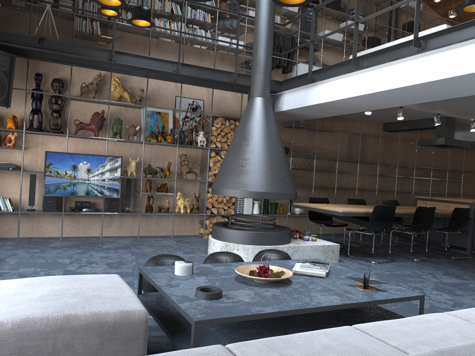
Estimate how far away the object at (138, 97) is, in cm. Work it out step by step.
Endpoints: (141, 88), (136, 104)
Actual size ≈ 27.1 cm
Size in the image = sqrt((141 - 136)^2 + (104 - 88)^2) = 17 px
Focal length ≈ 410 px
Distance = focal length * actual size / size in the image = 410 * 27.1 / 17 = 653.6 cm
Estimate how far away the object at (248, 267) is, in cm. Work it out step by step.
Endpoints: (234, 270), (293, 274)
Actual size ≈ 39.7 cm
Size in the image = sqrt((293 - 234)^2 + (274 - 270)^2) = 59 px
Distance = focal length * actual size / size in the image = 410 * 39.7 / 59 = 275.9 cm
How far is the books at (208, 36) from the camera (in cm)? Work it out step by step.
Endpoints: (208, 29), (209, 42)
Actual size ≈ 22.0 cm
Size in the image = sqrt((209 - 208)^2 + (42 - 29)^2) = 13 px
Distance = focal length * actual size / size in the image = 410 * 22.0 / 13 = 693.8 cm
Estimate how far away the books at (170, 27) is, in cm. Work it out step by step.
Endpoints: (169, 20), (170, 34)
Actual size ≈ 23.4 cm
Size in the image = sqrt((170 - 169)^2 + (34 - 20)^2) = 14 px
Distance = focal length * actual size / size in the image = 410 * 23.4 / 14 = 685.3 cm
